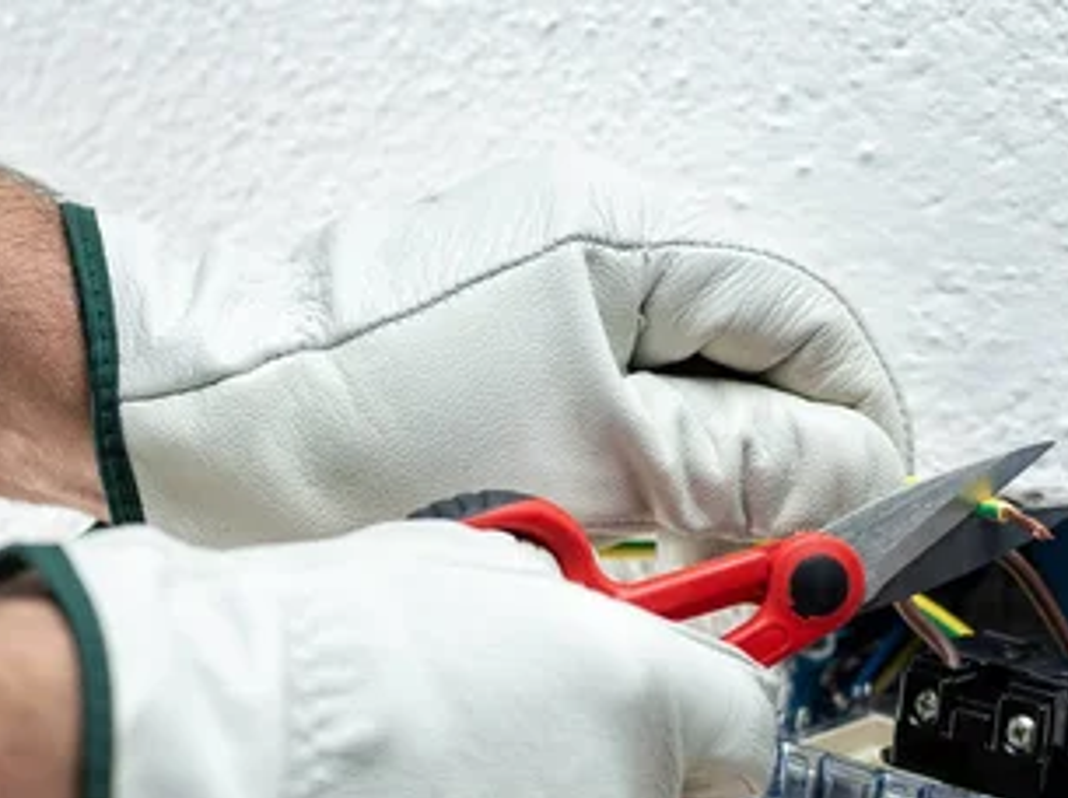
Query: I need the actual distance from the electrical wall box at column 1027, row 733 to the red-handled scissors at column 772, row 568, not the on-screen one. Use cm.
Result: 6.6cm.
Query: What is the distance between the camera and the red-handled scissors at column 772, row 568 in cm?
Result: 64.1cm.
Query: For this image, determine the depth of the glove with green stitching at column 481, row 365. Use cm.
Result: 66.7cm.
